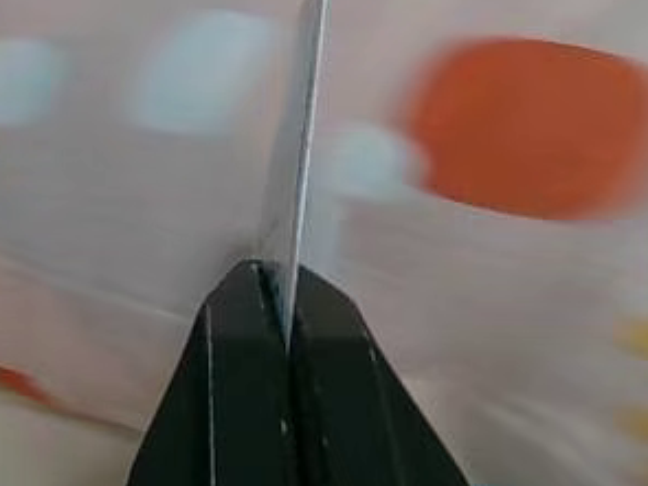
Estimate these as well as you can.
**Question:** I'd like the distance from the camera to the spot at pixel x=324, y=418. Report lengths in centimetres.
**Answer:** 7.8cm

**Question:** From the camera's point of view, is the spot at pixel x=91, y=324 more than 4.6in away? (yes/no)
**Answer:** yes

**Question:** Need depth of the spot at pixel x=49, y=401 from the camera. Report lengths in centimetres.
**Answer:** 30.7cm

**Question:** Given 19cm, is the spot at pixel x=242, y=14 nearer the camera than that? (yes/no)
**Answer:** no

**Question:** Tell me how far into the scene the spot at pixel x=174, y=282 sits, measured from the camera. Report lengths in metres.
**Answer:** 0.258m

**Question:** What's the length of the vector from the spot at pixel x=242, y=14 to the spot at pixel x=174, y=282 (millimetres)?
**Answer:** 85mm

